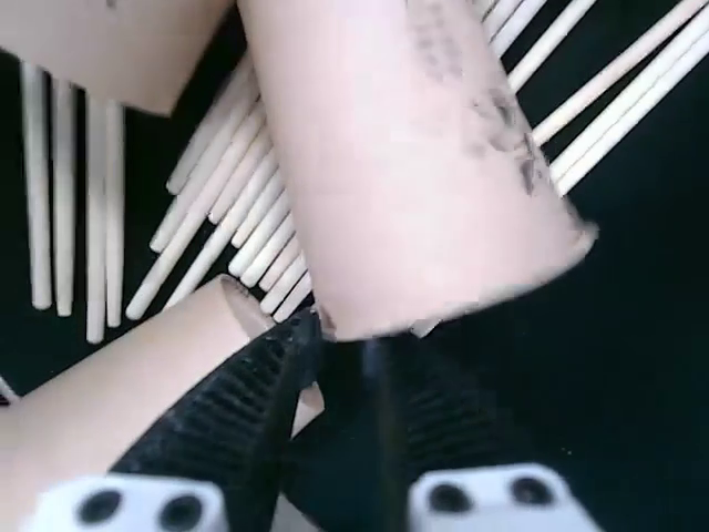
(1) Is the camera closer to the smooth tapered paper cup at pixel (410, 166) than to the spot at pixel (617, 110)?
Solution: yes
